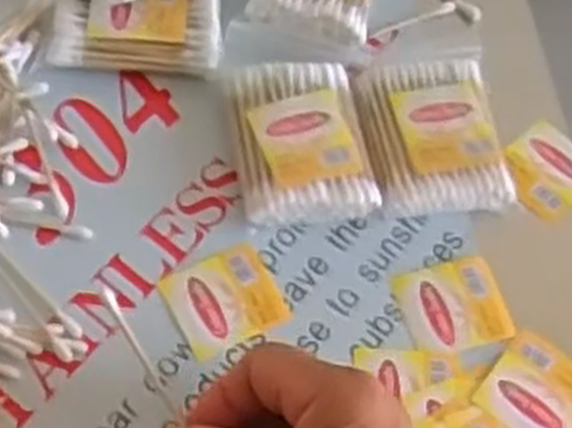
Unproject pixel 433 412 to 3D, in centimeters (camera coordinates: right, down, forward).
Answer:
(5.8, 7.8, 40.8)

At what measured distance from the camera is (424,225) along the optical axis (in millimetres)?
453

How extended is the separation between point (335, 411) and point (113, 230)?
0.151m

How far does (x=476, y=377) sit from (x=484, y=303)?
0.109ft

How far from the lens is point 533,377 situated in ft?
1.374

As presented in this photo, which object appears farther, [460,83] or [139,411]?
[460,83]

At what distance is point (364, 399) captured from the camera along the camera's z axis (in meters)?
0.328

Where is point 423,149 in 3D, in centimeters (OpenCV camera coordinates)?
(6.0, -2.8, 45.4)

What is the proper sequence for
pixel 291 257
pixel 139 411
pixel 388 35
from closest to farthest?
1. pixel 139 411
2. pixel 291 257
3. pixel 388 35

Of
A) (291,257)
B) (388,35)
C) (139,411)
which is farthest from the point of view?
(388,35)

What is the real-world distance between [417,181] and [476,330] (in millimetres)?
68

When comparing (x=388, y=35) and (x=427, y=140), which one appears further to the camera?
(x=388, y=35)

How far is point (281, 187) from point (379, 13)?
0.123 metres

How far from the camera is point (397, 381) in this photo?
0.413 meters

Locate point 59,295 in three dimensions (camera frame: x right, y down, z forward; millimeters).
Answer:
(-91, 33, 416)

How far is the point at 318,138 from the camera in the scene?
1.468 ft

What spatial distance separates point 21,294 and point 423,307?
0.164 meters

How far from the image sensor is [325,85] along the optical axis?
1.521 ft

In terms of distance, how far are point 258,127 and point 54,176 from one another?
8.9cm

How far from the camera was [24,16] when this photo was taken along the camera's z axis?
18.52 inches

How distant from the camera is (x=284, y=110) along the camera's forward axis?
45.2 centimetres

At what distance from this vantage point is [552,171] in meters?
0.471
